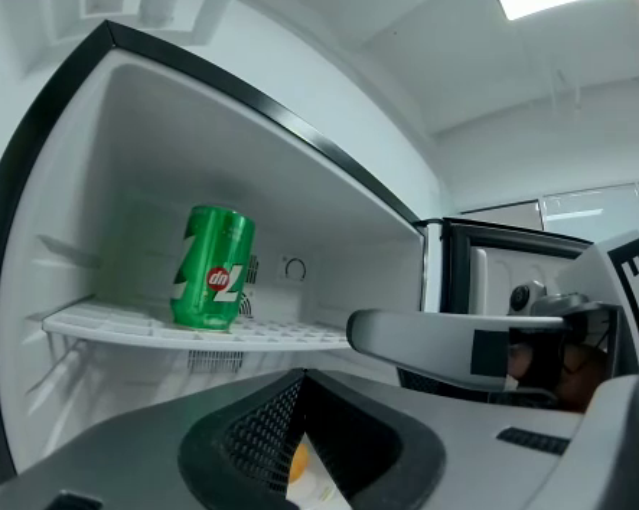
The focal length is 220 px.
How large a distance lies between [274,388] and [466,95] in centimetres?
295.5

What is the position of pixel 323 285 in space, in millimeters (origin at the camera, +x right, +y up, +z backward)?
(8, -59, -408)

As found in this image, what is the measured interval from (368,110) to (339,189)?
1.410 meters

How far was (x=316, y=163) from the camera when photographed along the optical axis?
0.172m

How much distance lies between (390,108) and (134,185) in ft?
7.155

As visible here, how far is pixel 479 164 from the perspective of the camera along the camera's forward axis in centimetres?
200.6

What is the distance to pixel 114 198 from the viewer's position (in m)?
0.189

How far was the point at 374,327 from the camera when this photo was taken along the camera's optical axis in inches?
4.11

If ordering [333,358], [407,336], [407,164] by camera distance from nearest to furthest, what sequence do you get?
[407,336] < [333,358] < [407,164]

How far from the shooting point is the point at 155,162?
0.526 ft

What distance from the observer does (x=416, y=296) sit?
0.944 feet

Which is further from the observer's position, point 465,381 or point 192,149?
point 192,149

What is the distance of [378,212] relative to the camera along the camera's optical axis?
0.801ft

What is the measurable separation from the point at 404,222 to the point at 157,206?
32.7 centimetres

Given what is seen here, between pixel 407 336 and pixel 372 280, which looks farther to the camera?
pixel 372 280

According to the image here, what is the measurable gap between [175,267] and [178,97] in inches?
8.80

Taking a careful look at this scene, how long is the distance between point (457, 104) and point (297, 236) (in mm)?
2743

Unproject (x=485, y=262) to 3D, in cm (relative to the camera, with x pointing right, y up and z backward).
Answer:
(22.1, -0.9, -25.5)

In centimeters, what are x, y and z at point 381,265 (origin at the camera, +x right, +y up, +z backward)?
(9.7, -1.7, -33.3)

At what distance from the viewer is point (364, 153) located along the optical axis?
3.765 feet

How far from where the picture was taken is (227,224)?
17.8 centimetres

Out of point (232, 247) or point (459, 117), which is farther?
point (459, 117)

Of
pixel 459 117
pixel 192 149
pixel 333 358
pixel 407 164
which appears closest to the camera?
pixel 192 149
